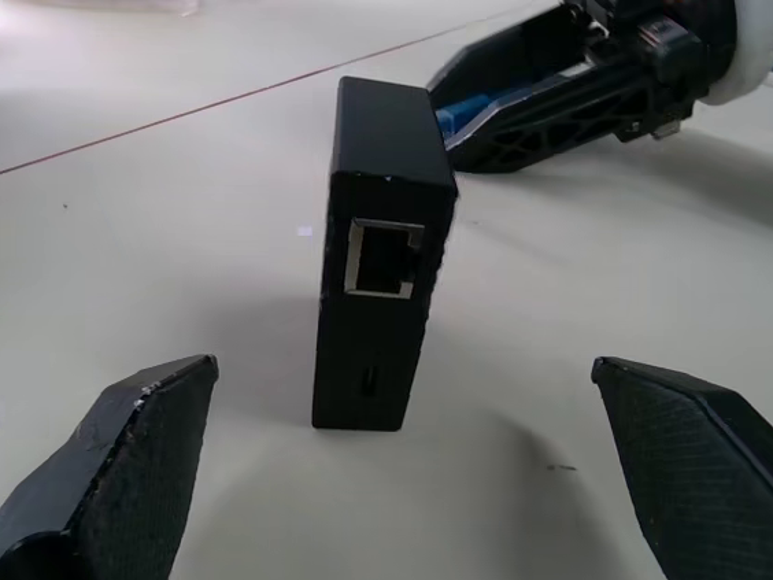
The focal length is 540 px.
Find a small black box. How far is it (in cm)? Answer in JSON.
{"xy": [391, 177], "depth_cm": 7.9}
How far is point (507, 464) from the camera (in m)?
0.111
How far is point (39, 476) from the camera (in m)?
0.062
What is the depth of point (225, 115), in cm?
21.8
